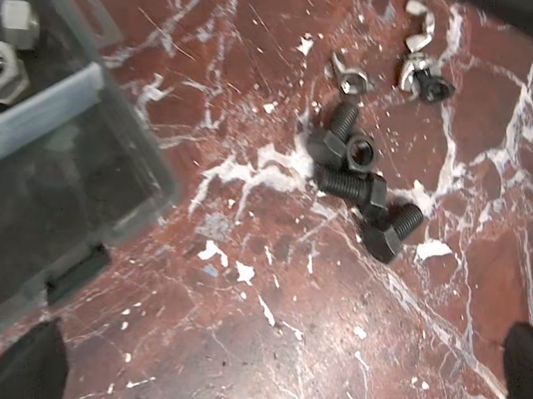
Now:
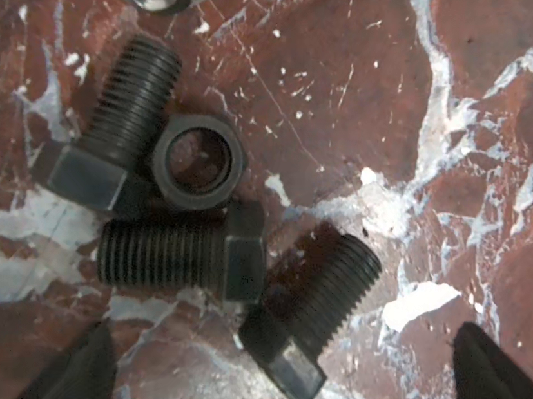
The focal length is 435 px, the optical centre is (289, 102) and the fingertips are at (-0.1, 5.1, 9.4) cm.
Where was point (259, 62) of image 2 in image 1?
[380, 124]
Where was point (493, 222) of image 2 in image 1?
[468, 223]
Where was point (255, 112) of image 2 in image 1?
[376, 143]
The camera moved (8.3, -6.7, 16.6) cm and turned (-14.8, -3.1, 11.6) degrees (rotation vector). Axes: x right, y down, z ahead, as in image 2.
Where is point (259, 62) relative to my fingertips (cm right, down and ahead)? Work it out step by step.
In image 1: (380, 124)
Lens distortion: small
Without the rotation = (380, 124) rotated by (14.8, 3.1, -11.6) degrees = (399, -12)
Shift in x = 399 − 259 = 140 px
Pixels from centre = 399 − 289 = 110 px
Depth = (focal length × move right − pixels from centre × move ahead) ÷ shift = (435 × 8.3 − 110 × 16.6) ÷ 140 = (3610.5 − 1826) ÷ 140 = 1784.5 ÷ 140 = 12.7 cm
Right of the camera = (x − centre x) × depth ÷ focal length = (259 − 289) × 12.7 ÷ 435 = -0.9 cm
Down from the camera = (y − centre y) × depth ÷ focal length = (62 − 102) × 12.7 ÷ 435 = -1.2 cm
From the fingertips = (right, down, depth) − fingertips = (-0.9, -1.2, 12.7) − (-0.1, 5.1, 9.4) = (-0.8, -6.3, 3.3) cm
Between the fingers? no
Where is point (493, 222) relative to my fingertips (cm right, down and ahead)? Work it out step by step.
In image 1: (468, 223)
Lens distortion: small
Without the rotation = (468, 223) rotated by (14.8, 3.1, -11.6) degrees = (500, 70)
Shift in y = 70 − 222 = -152 px
Pixels from centre = 70 − 102 = -32 px
Depth = (focal length × move down − pixels from centre × move ahead) ÷ shift = (435 × (-6.7) − (-32) × 16.6) ÷ (-152) = (-2914.5 − (-531.2)) ÷ (-152) = -2383.3 ÷ (-152) = 15.7 cm
Right of the camera ≈ 7.4 cm
Down from the camera ≈ 4.0 cm
From the fingertips = (right, down, depth) − fingertips = (7.4, 4.0, 15.7) − (-0.1, 5.1, 9.4) = (7.5, -1.1, 6.3) cm
Between the fingers? no
